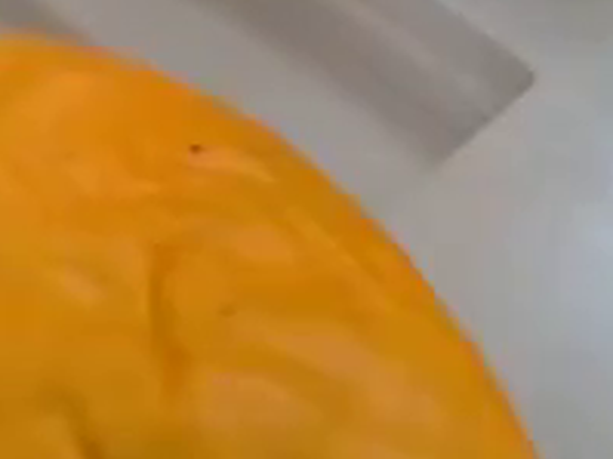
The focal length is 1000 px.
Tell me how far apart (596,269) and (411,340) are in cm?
6.4

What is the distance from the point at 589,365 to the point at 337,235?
5.7 cm

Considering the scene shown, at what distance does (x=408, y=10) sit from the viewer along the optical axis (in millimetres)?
159

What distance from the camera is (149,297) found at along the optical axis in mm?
78

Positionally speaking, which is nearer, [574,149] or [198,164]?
[198,164]

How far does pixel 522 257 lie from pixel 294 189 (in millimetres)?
57

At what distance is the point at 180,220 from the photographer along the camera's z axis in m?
0.084

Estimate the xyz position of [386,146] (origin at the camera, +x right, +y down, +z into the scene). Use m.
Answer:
(0.010, -0.011, 0.145)

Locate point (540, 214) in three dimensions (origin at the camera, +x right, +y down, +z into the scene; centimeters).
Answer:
(3.0, -0.2, 14.4)

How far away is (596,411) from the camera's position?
12.9 cm

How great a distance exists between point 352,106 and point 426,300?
0.207ft

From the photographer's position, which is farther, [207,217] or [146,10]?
[146,10]

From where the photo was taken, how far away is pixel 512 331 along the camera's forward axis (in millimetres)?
133

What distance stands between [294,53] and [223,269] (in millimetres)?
75

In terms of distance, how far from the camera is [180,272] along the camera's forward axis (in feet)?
0.263

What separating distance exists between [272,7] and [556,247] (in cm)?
5.3

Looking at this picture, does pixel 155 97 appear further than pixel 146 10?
No

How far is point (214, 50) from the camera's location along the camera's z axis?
14.9 cm

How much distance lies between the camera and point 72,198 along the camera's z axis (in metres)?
0.084

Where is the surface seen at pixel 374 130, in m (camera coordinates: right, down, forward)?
(0.009, -0.013, 0.146)

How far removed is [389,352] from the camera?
81 mm
